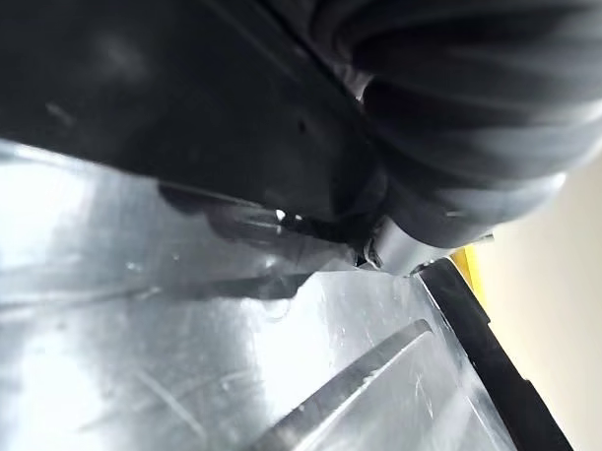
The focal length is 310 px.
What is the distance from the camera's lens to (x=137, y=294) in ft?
0.20

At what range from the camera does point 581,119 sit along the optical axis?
83 millimetres

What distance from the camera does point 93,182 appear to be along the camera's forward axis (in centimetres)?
7.9

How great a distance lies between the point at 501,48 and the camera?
8.3cm

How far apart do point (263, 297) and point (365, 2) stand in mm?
95

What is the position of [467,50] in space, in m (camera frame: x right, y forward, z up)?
(0.046, 0.087, 0.048)

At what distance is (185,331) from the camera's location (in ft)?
0.22

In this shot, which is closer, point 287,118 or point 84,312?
point 84,312

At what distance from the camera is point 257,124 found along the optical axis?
10.6 centimetres

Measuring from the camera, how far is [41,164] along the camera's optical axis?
71mm

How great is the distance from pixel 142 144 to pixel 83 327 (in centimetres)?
6.6

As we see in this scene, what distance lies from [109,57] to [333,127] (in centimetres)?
7.5

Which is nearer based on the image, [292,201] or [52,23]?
[52,23]

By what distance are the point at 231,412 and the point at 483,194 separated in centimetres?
10.9

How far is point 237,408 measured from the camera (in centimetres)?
9.4

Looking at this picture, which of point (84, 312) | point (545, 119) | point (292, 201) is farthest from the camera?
point (292, 201)

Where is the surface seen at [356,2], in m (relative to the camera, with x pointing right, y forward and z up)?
(0.017, 0.100, 0.070)

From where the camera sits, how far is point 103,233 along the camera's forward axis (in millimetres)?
78

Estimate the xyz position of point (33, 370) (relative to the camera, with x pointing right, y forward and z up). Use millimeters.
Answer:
(-48, 54, -26)

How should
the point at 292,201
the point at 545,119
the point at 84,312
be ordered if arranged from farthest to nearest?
the point at 292,201
the point at 545,119
the point at 84,312

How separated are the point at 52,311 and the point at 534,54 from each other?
0.428 feet
